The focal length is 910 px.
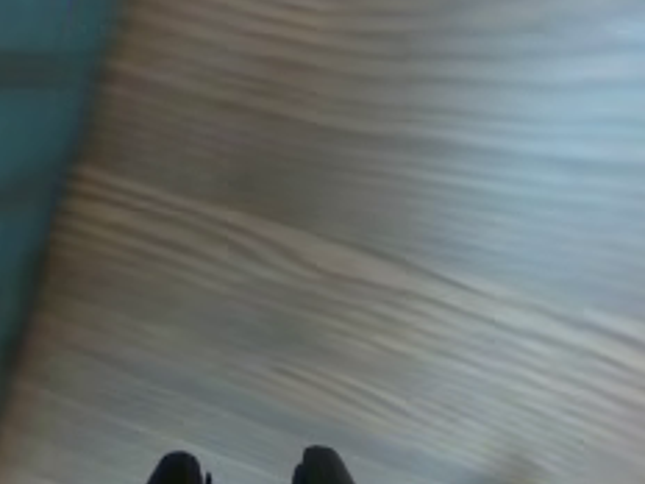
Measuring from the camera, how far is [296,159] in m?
0.35

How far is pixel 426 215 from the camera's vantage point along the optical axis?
34.9cm

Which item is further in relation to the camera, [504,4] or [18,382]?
[18,382]

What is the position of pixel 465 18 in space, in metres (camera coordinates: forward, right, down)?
(0.336, 0.052, -0.083)

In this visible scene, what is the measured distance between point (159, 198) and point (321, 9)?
0.10 metres

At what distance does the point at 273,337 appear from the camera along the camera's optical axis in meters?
0.36

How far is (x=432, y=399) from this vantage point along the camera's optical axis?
36.0 cm

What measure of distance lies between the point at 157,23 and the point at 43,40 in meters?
0.07

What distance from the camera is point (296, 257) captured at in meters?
0.36

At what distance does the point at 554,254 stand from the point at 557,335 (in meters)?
0.03

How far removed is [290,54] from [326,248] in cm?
7.6

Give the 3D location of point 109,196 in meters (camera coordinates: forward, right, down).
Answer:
(0.358, -0.086, -0.019)

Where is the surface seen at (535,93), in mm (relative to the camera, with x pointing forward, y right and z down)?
(338, 77, -55)

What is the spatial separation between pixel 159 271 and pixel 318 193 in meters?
0.07

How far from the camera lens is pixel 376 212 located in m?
0.35

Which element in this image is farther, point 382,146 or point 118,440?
point 118,440

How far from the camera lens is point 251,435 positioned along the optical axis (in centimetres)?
36.8

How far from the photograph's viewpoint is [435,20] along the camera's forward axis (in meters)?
0.34

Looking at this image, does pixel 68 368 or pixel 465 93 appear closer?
pixel 465 93

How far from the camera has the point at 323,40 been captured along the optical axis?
34.1 centimetres
